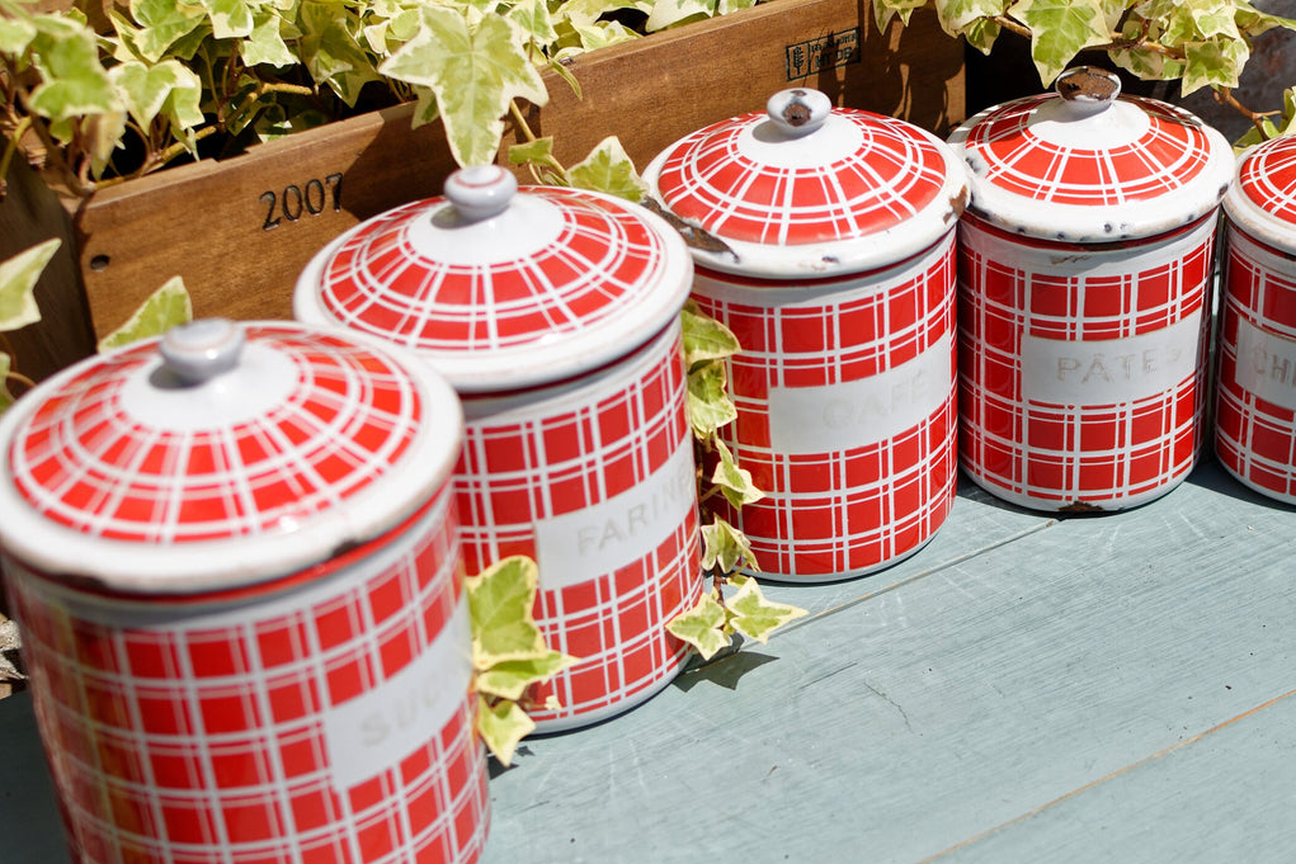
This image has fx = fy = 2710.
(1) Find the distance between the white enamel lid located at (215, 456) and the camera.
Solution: 32 inches
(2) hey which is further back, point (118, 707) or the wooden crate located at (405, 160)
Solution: the wooden crate located at (405, 160)
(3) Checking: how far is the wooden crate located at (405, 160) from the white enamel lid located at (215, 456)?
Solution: 10 inches
